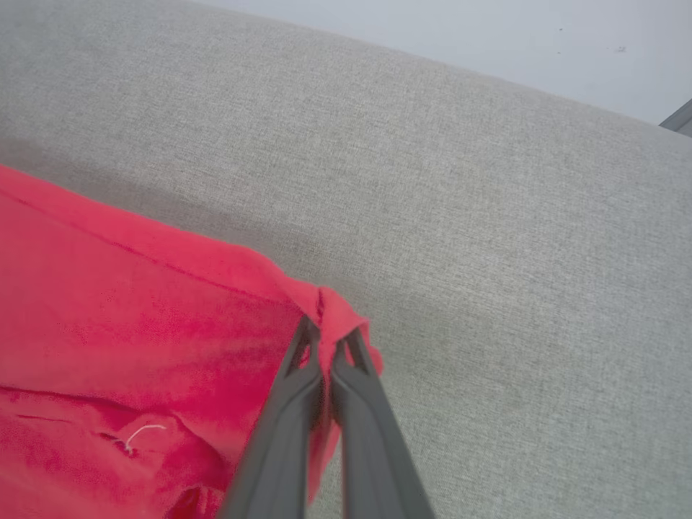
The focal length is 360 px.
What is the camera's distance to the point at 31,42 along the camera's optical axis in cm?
25.4

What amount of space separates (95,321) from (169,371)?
0.155 feet

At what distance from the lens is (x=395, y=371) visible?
198 mm

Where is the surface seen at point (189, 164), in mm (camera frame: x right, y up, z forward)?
(-102, 61, 224)

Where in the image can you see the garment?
(242, 279)

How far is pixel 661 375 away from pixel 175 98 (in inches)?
14.10

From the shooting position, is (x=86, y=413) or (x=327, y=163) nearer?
(x=86, y=413)

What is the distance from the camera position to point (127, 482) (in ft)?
0.489

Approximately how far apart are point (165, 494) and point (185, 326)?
74 millimetres

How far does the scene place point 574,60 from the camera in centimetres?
40.4

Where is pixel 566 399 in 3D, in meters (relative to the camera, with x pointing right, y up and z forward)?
(0.122, -0.078, 0.206)

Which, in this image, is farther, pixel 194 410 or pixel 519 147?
pixel 519 147

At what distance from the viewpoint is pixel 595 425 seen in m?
0.204

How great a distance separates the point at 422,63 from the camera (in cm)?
28.5

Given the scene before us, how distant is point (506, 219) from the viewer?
237 mm

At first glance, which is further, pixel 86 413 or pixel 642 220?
pixel 642 220

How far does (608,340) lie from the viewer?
22.0 centimetres

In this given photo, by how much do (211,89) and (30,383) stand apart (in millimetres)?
212
